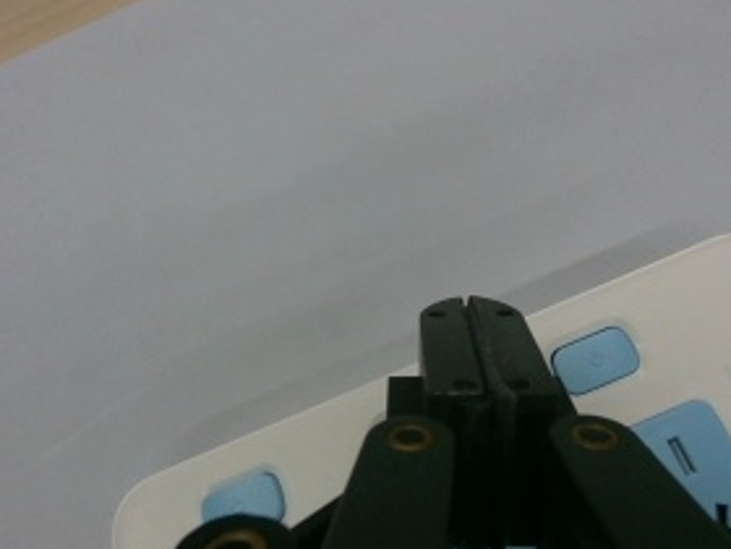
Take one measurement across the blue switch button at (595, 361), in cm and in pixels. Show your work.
Real size ≈ 1.0 cm
Edges: (586, 339), (604, 382)
Size in pixels = √((604 - 586)² + (382 - 339)²) = 47 px
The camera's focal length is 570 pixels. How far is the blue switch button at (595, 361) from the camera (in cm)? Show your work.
Distance = focal length · real size / size in pixels = 570 · 1.0 / 47 = 12.1 cm
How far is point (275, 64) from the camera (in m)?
0.211
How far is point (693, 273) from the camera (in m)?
0.129
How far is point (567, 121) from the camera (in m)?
0.183
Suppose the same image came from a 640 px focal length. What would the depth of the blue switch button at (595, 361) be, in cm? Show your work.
Distance = focal length · real size / size in pixels = 640 · 1.0 / 47 = 13.6 cm
